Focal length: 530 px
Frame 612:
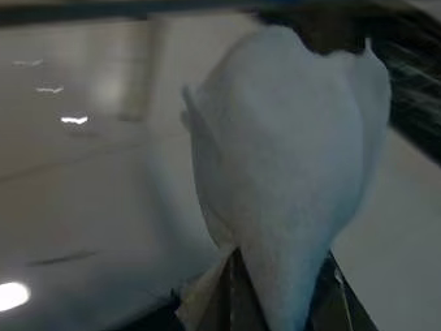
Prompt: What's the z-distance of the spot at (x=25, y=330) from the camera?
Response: The spot at (x=25, y=330) sits about 0.904 m away.

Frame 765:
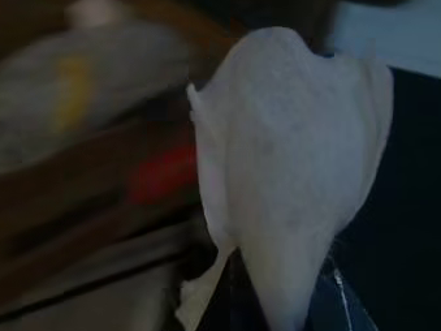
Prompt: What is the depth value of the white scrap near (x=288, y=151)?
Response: That's 0.085 m.

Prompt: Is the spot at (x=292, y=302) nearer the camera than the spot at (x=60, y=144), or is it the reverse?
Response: The spot at (x=292, y=302) is closer.

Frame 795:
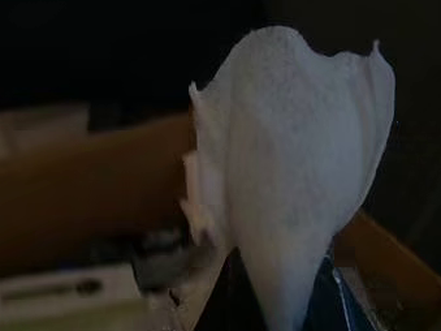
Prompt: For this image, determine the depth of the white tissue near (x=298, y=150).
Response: Somewhere near 0.082 m.

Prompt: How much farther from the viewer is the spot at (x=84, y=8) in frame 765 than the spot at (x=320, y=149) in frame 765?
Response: Roughly 0.679 m.

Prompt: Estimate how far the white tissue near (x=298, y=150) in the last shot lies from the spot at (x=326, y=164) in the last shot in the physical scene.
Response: Straight line: 0.005 m.

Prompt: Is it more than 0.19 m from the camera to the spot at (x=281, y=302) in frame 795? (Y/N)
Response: N

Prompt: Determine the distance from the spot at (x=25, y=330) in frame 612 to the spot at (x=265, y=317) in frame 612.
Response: roughly 0.928 m

